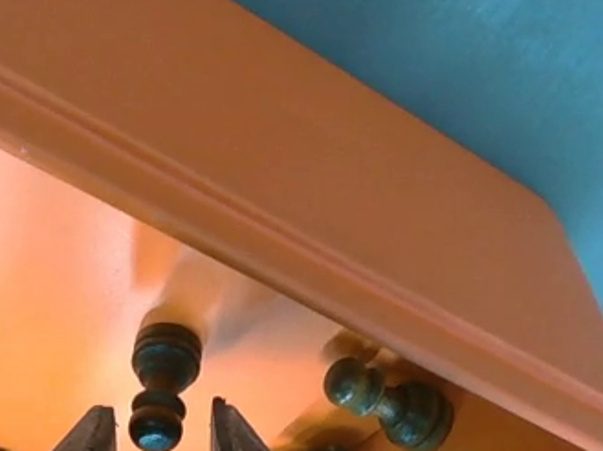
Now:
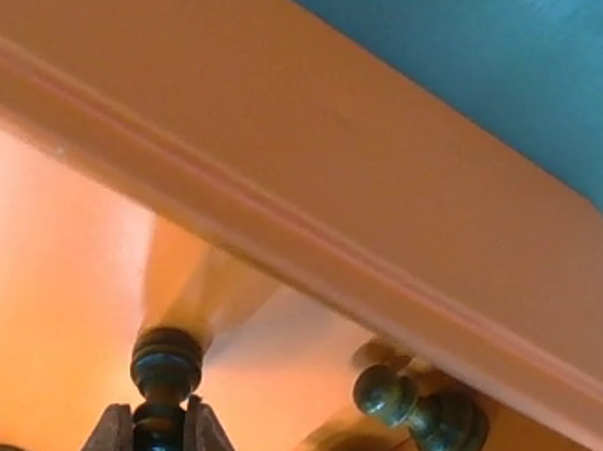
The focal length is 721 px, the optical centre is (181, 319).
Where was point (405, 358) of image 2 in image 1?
[373, 350]
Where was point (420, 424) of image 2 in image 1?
[388, 413]
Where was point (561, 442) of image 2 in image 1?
[520, 425]
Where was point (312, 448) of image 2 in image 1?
[289, 441]
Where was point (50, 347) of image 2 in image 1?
[32, 348]
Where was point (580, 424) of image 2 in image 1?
[517, 397]
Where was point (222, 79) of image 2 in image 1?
[180, 86]
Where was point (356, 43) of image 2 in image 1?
[312, 50]
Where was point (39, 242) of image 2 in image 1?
[18, 246]
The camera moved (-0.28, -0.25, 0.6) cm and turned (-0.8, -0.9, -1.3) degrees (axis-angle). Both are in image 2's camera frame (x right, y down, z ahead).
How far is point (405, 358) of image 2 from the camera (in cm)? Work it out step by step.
Match in image 1: (373, 350)
Lens distortion: small
With the camera's turn undone = (373, 350) rotated by (0.8, 0.9, 1.3) degrees = (384, 345)
Disparity in x = 384 - 405 = -21 px
Pixels from centre = 384 - 181 = 203 px
Depth = (focal length · move right - pixels from centre · move ahead) / disparity = (721 · (-0.28) - 203 · 0.6) / (-21) = (-201.88 - 121.8) / (-21) = -323.68 / (-21) = 15.4 cm
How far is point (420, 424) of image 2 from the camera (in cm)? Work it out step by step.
Match in image 1: (388, 413)
Lens distortion: small
With the camera's turn undone = (388, 413) rotated by (0.8, 0.9, 1.3) degrees = (398, 408)
Disparity in x = 398 - 420 = -22 px
Pixels from centre = 398 - 181 = 217 px
Depth = (focal length · move right - pixels from centre · move ahead) / disparity = (721 · (-0.28) - 217 · 0.6) / (-22) = (-201.88 - 130.2) / (-22) = -332.08 / (-22) = 15.1 cm
